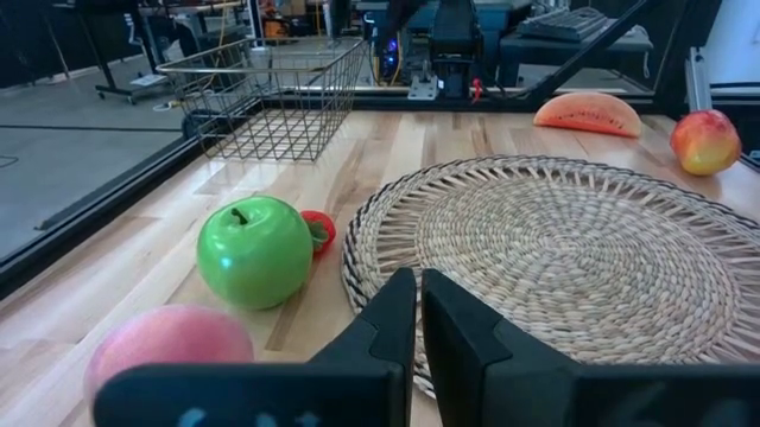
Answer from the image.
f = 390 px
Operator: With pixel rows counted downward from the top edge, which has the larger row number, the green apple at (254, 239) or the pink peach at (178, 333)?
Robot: the pink peach
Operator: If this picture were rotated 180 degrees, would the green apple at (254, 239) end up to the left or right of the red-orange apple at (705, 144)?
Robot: right
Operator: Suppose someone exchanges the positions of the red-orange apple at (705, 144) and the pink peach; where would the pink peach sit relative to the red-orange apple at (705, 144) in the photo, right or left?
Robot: right
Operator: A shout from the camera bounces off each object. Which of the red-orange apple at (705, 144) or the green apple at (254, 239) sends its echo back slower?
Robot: the red-orange apple
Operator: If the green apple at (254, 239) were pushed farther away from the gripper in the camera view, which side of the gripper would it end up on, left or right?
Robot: left
